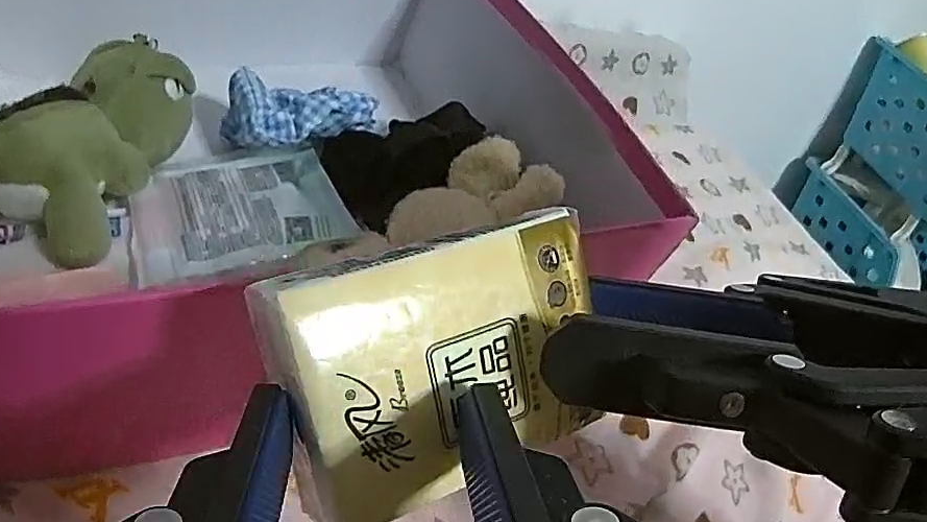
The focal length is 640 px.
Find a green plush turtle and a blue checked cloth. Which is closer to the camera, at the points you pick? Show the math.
Green plush turtle: pixel (49, 156), depth ~ 22.2 cm
Blue checked cloth: pixel (263, 118), depth ~ 29.0 cm
Depths: 22.2 < 29.0
Closer: green plush turtle
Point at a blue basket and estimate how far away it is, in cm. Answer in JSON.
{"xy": [900, 132], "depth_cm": 63.5}
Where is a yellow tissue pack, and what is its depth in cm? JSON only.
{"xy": [373, 349], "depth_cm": 11.4}
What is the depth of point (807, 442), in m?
0.088
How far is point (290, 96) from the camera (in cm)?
30.5
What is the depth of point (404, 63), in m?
0.418
